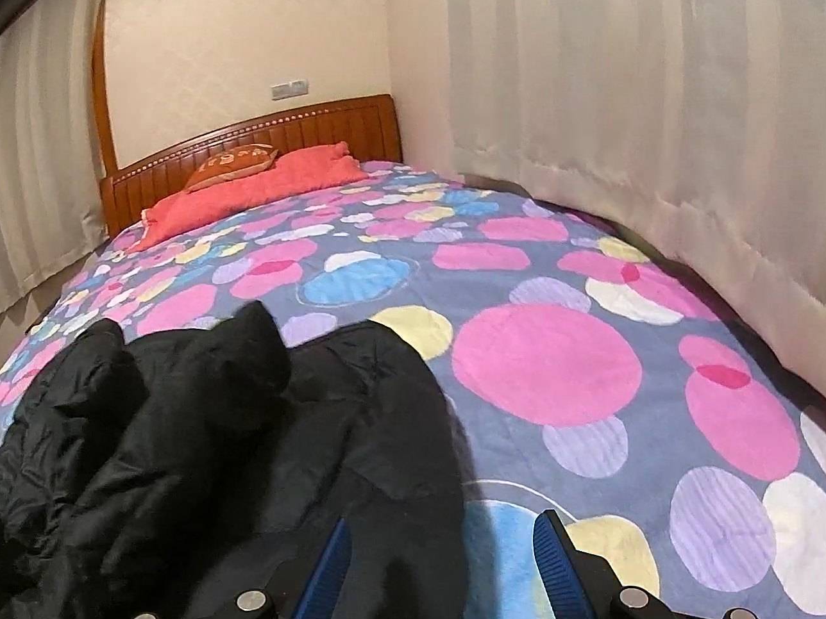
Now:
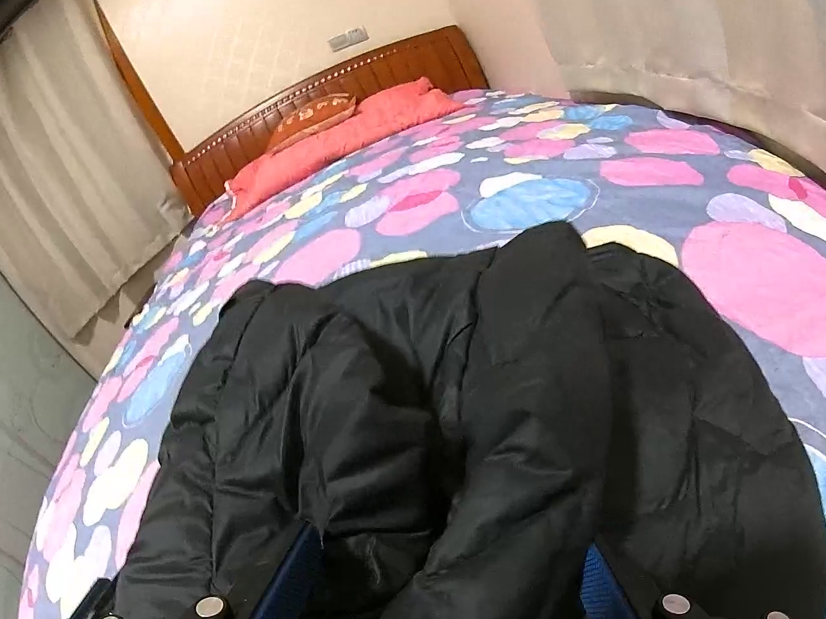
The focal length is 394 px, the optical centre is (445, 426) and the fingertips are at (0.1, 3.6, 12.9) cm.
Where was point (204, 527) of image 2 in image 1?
[6, 494]
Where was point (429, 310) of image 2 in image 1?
[171, 373]
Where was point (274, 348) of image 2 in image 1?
[69, 383]
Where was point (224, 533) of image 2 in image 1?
[15, 502]
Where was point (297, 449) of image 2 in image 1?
[61, 456]
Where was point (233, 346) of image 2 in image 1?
[52, 375]
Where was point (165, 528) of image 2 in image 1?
out of view
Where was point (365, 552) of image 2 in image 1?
[56, 525]
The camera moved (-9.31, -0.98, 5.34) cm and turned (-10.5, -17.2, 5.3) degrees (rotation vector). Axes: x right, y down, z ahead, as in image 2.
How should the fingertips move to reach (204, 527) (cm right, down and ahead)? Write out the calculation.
Match in image 1: (6, 494)
Lens distortion: too large to triangulate
Depth ≈ 11.6 cm
Right of the camera ≈ -8.4 cm
Down from the camera ≈ 3.5 cm
From the fingertips = (right, down, depth) - fingertips = (-8.4, 3.5, 11.6) - (0.1, 3.6, 12.9) = (-8.5, -0.1, -1.3) cm
Between the fingers? no
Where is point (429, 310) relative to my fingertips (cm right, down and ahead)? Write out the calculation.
Match in image 1: (171, 373)
Lens distortion: too large to triangulate
Depth ≈ 16.6 cm
Right of the camera = (x - centre x) * depth / focal length = (429 - 445) * 16.6 / 394 = -0.7 cm
Down from the camera = (y - centre y) * depth / focal length = (310 - 426) * 16.6 / 394 = -4.9 cm
From the fingertips = (right, down, depth) - fingertips = (-0.7, -4.9, 16.6) - (0.1, 3.6, 12.9) = (-0.8, -8.5, 3.7) cm
Between the fingers? no
